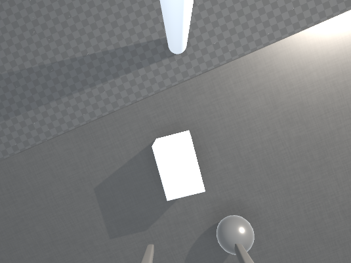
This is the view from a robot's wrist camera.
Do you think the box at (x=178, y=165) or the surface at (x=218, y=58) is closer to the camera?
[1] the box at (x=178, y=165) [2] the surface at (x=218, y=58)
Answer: 1
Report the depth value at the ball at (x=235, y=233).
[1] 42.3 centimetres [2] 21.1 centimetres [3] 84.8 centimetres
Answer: 1
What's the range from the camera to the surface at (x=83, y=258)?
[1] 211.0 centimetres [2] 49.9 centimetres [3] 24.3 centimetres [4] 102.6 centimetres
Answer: 2
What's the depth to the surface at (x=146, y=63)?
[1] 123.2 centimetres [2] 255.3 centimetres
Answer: 1
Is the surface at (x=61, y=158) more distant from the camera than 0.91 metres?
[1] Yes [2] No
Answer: 2
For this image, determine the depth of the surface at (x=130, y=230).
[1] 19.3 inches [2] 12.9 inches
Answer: 1
